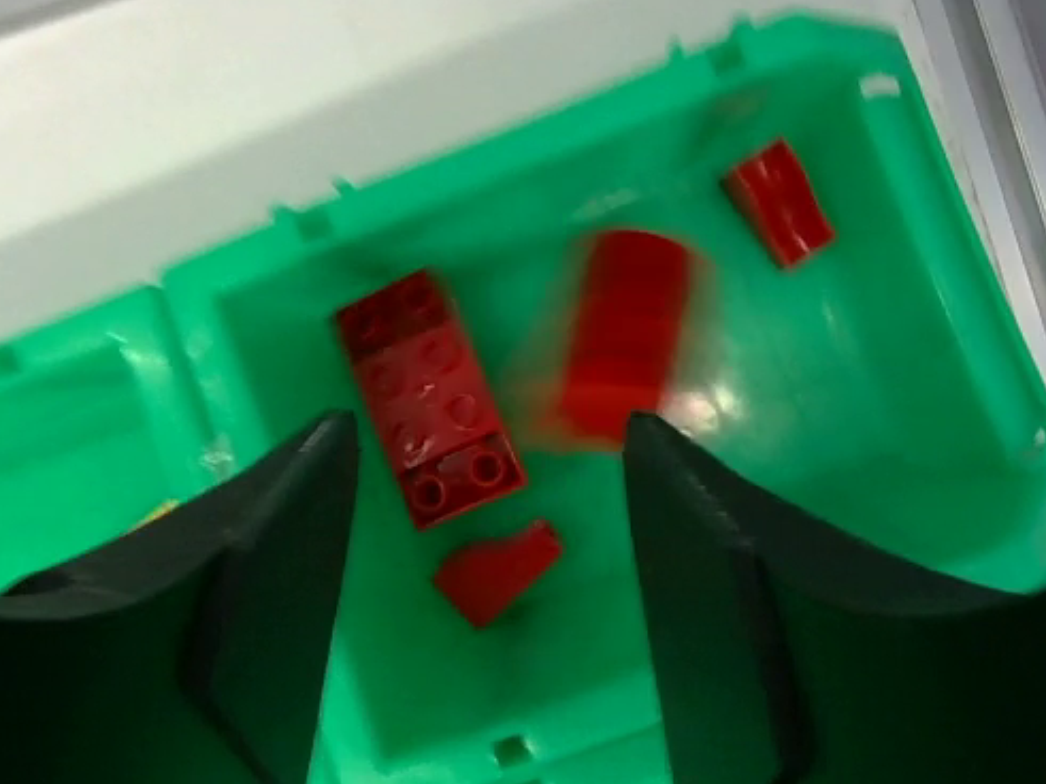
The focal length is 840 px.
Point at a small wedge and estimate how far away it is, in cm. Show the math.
Position in the image: (499, 567)
Endpoints: (454, 604), (545, 520)
Span in pixels = √((545 - 454)² + (604 - 520)²) = 124 px
Actual span ≈ 3.3 cm
Depth = focal length · actual span / span in pixels = 840 · 3.3 / 124 = 22.4 cm
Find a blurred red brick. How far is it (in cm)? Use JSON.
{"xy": [618, 335], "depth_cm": 21.5}
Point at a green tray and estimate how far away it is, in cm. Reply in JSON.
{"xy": [239, 265], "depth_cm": 17.1}
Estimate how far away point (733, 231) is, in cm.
23.8
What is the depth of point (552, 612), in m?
0.224
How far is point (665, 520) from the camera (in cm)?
11.4
